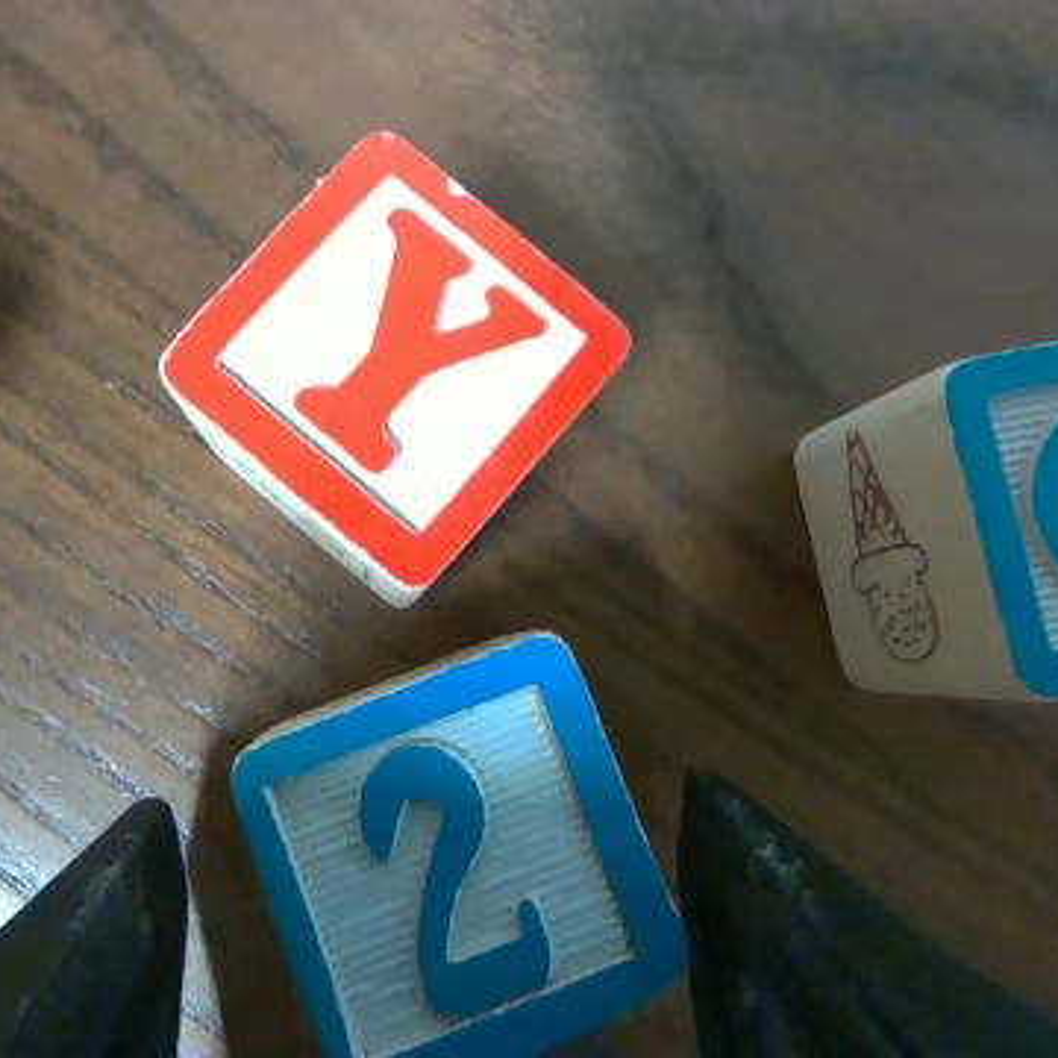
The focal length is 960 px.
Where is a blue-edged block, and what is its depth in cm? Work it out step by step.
Position in the image: (483, 938)
Endpoints: (283, 937), (631, 802)
Apparent size = sqrt((631 - 283)^2 + (937 - 802)^2) = 373 px
True size ≈ 2.9 cm
Distance = focal length * true size / apparent size = 960 * 2.9 / 373 = 7.5 cm
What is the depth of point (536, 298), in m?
0.081
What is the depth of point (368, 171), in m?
0.082
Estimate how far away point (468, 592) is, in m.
0.107
